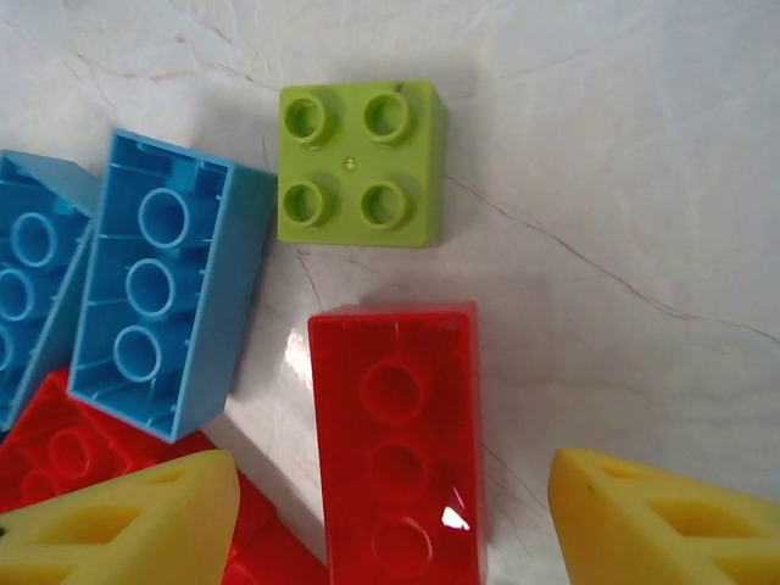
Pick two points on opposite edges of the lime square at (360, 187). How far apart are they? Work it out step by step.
Actual span ≈ 3.1 cm
Edges: (359, 244), (363, 83)
Apparent span = sqrt((363 - 359)^2 + (244 - 83)^2) = 161 px
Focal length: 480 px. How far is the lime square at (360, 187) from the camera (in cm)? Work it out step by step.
Distance from the camera = focal length * actual span / apparent span = 480 * 3.1 / 161 = 9.2 cm
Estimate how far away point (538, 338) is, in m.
0.106
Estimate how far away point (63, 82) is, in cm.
13.4
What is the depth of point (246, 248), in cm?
10.9
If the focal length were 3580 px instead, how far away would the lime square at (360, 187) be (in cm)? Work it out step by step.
Distance from the camera = focal length * actual span / apparent span = 3580 * 3.1 / 161 = 68.9 cm
